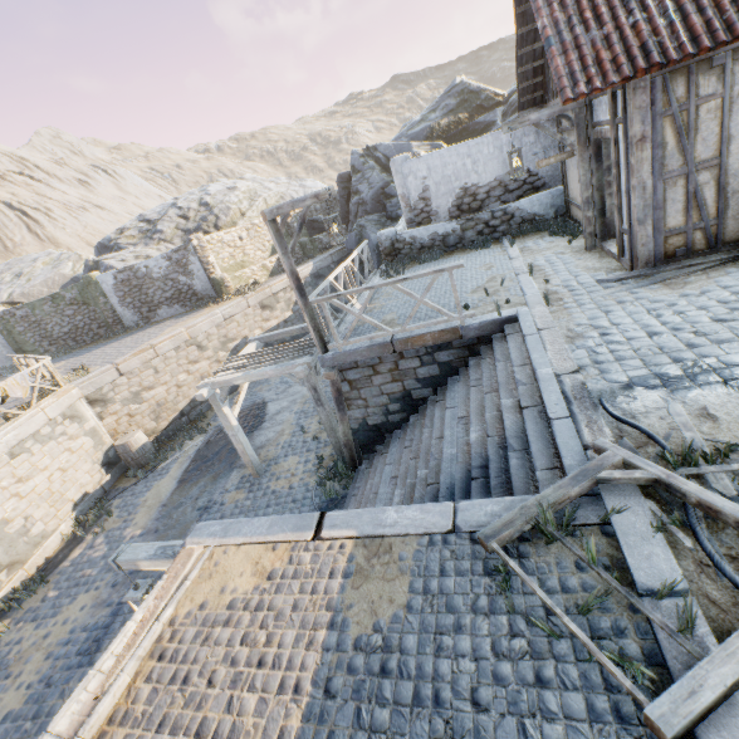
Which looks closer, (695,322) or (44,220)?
(695,322)

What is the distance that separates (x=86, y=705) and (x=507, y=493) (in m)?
4.16

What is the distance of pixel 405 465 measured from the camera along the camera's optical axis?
24.2 feet

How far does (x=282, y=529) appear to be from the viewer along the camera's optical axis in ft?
13.9

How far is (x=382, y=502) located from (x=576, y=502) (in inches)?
170

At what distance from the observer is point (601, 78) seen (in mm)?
5908

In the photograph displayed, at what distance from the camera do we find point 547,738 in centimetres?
215

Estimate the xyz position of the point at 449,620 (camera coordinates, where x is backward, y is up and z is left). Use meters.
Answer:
(-2.87, -1.81, -0.57)

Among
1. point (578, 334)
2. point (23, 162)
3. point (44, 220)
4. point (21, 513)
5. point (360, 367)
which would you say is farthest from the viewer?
point (23, 162)

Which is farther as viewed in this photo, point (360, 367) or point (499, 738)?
point (360, 367)

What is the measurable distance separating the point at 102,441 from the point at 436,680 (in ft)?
48.8

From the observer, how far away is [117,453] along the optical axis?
1388cm

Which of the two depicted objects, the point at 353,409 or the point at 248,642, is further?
the point at 353,409

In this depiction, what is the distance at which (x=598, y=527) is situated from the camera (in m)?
3.14

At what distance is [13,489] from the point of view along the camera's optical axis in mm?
10760

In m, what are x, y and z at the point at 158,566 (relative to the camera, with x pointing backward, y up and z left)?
(-4.98, -2.46, 2.63)

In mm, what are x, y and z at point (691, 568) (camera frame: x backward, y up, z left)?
(-2640, -1318, -2132)

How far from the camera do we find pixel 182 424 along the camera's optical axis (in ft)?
52.7

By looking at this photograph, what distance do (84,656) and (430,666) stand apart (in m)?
8.54

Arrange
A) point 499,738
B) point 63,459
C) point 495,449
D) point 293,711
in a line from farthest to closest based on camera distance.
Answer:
point 63,459
point 495,449
point 293,711
point 499,738

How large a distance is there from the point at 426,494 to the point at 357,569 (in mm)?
2447

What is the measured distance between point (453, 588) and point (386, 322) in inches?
261

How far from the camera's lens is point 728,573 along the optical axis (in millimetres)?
2496
